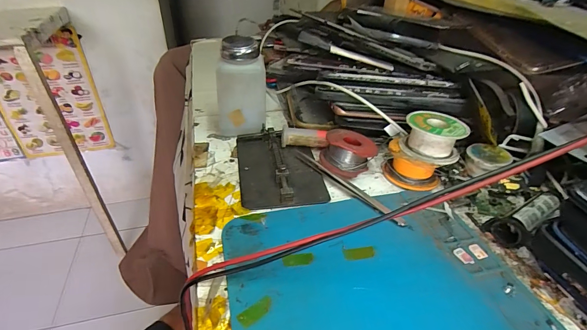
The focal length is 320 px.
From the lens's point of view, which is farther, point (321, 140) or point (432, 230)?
point (321, 140)

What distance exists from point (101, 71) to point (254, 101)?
1.231 metres

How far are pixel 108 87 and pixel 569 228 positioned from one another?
149.8 centimetres

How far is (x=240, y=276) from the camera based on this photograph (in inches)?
8.66

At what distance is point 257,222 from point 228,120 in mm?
143

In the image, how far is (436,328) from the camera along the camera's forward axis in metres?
0.199

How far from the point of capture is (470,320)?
204 millimetres

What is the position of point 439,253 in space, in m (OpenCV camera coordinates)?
(0.110, 0.067, 0.247)

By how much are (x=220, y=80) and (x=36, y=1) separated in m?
1.305

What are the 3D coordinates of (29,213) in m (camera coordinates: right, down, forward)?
(-1.310, 0.240, 1.543)

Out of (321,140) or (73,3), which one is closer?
(321,140)

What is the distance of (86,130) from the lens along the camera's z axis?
137.9 cm

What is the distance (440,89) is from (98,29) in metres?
1.310

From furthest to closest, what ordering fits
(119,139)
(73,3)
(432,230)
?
(119,139) → (73,3) → (432,230)

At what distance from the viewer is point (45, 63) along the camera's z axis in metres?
1.200

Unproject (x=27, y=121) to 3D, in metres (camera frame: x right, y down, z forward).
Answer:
(-1.100, -0.180, 1.290)

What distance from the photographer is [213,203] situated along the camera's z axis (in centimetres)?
28.0

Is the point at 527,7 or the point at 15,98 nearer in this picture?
the point at 527,7

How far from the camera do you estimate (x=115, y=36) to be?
1225 mm

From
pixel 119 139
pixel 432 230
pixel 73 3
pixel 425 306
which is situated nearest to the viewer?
pixel 425 306

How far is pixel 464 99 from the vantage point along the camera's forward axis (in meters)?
0.344

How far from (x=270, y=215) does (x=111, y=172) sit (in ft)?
4.950

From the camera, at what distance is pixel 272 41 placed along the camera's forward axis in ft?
1.952
